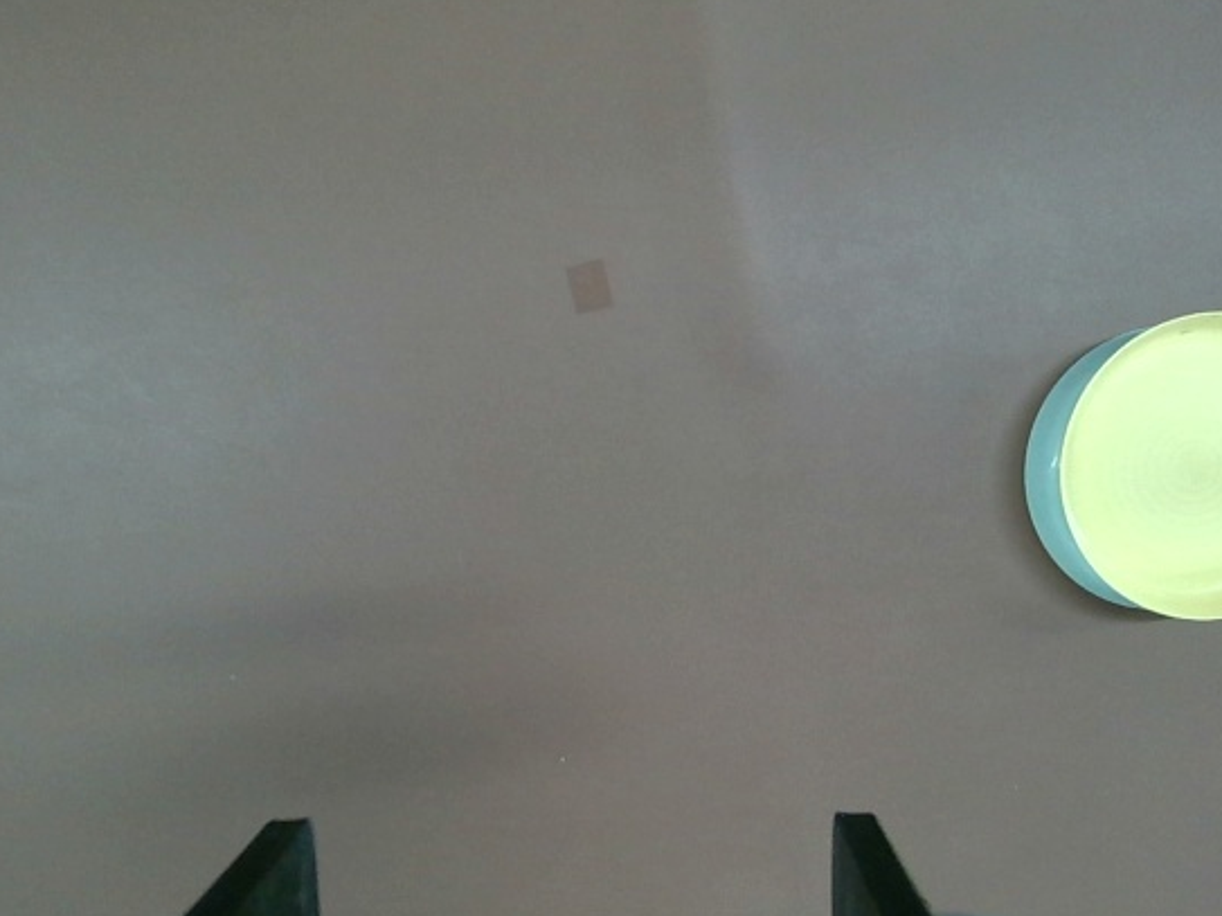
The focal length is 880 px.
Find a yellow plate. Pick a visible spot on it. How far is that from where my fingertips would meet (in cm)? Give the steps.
Where the fingertips would meet: at (577, 832), depth ≈ 16.4 cm
Yellow plate: at (1202, 453), depth ≈ 54.1 cm
Ahead = object depth − fingertip depth = 54.1 − 16.4 = 37.7 cm
Right of the fingertips ≈ 36.7 cm
Down from the fingertips ≈ -9.3 cm
Total distance = √(ahead² + right² + down²) = √(37.7² + 36.7² + (-9.3)²) = 53.4 cm
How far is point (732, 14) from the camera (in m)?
0.53
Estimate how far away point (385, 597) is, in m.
0.56
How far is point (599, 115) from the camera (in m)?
0.53
